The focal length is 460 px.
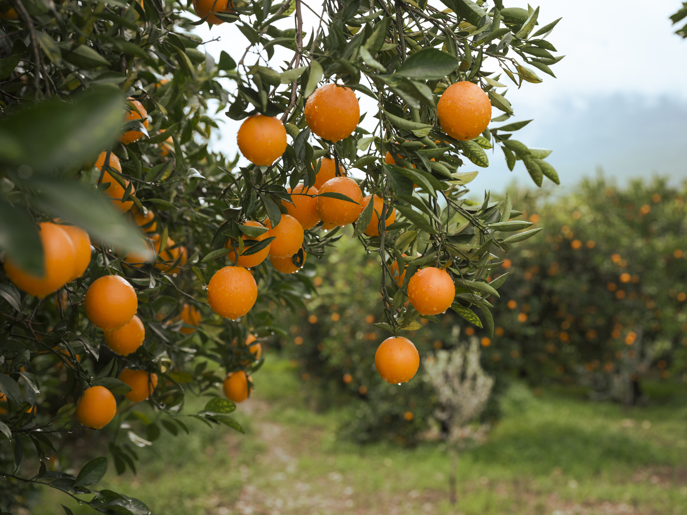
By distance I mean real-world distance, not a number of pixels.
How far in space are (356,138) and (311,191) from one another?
201 millimetres

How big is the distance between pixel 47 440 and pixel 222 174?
1068 mm

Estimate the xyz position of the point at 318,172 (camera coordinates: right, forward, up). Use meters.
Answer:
(-0.06, 1.05, 0.19)

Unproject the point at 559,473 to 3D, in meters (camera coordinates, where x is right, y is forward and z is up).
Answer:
(2.24, 4.80, -2.24)

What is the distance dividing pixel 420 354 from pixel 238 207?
5.09m

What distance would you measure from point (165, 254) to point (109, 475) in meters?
4.26

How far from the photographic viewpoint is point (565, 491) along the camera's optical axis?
433cm

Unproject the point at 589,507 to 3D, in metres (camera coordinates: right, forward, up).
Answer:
(2.17, 4.09, -2.21)

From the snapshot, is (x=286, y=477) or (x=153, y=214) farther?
(x=286, y=477)

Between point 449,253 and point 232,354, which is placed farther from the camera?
point 232,354

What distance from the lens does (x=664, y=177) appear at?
758 centimetres

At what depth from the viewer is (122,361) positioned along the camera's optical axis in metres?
1.37

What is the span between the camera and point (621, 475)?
4.75 m

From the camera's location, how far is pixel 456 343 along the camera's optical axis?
6.00m

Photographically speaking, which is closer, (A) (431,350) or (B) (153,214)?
(B) (153,214)

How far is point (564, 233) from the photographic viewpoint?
6.93 m

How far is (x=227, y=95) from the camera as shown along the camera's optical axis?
65.9 inches

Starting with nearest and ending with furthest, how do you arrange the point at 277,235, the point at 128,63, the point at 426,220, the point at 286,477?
the point at 426,220 → the point at 277,235 → the point at 128,63 → the point at 286,477

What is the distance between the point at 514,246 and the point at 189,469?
5283 mm

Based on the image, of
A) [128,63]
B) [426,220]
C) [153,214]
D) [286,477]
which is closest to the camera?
[426,220]

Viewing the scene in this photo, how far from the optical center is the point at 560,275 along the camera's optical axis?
22.6ft

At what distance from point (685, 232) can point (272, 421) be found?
22.0 ft

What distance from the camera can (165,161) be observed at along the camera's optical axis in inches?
58.8
